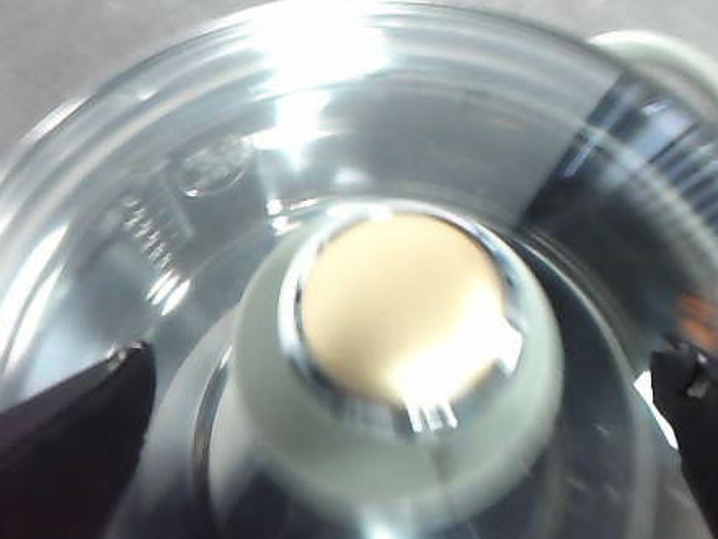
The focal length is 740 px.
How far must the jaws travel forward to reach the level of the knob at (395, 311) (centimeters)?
Looks like 1.1 cm.
